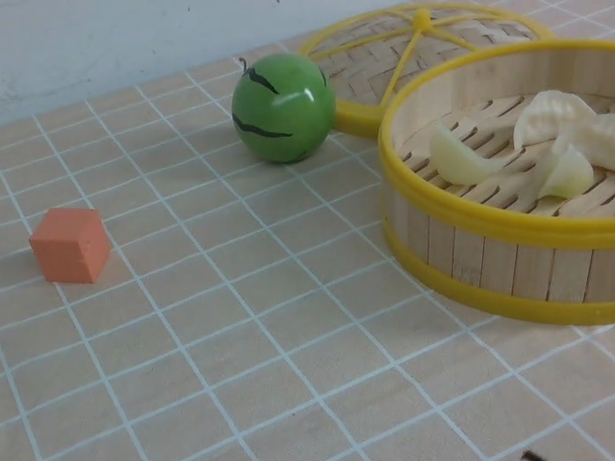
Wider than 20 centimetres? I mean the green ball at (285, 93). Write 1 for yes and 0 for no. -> 0
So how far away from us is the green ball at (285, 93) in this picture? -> approximately 558 millimetres
